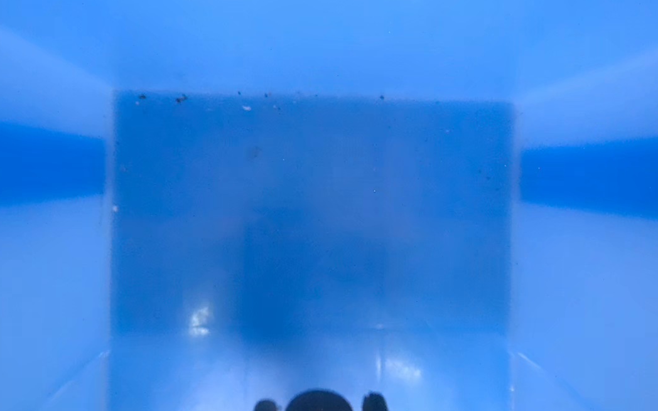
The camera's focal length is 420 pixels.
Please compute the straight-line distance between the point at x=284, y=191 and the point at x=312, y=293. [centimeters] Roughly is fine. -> 3
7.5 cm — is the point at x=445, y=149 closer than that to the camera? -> no
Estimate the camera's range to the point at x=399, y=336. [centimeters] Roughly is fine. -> 14
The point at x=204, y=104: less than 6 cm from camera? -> no
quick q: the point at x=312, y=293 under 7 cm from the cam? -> no
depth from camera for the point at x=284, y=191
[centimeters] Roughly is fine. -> 13
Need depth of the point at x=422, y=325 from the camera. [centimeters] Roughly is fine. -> 14
